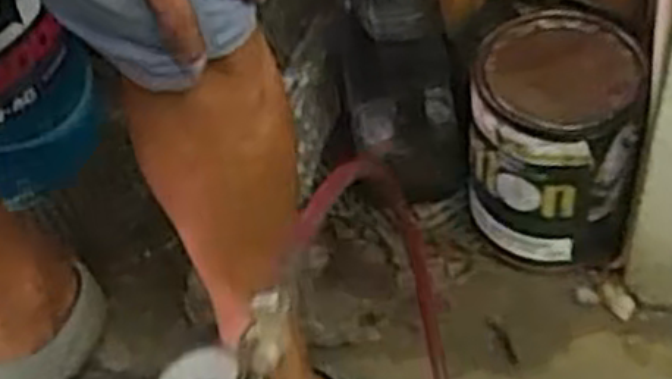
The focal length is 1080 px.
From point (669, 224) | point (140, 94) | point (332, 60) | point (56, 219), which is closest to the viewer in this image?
point (140, 94)

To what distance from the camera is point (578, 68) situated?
0.95 meters

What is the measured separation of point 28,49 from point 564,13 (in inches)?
20.31

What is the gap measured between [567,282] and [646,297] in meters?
0.08

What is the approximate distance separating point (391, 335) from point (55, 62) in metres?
0.43

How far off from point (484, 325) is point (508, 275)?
62 millimetres

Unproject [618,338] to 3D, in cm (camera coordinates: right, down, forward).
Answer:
(27.8, 14.6, 104.6)

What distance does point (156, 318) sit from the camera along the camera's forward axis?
110.6 centimetres

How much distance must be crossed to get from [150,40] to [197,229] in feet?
0.66

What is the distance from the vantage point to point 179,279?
1128mm

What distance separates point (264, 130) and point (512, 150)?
26.7 cm

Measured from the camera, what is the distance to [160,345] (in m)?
1.09

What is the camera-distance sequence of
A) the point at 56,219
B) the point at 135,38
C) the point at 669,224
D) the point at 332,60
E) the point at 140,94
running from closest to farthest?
the point at 135,38 → the point at 140,94 → the point at 669,224 → the point at 56,219 → the point at 332,60

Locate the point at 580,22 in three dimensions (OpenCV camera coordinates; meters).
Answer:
(0.231, -0.158, 1.015)

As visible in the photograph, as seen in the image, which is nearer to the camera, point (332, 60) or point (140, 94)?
point (140, 94)

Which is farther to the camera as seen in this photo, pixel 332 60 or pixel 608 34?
pixel 332 60

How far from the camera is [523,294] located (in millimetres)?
1098

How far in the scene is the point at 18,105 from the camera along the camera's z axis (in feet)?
3.54

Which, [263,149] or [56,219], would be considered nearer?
[263,149]

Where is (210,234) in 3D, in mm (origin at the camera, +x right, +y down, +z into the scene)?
(-95, 34, 824)

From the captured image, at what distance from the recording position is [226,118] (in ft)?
2.55

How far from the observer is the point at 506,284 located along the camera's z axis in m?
1.10

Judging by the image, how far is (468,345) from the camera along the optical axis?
1.08m
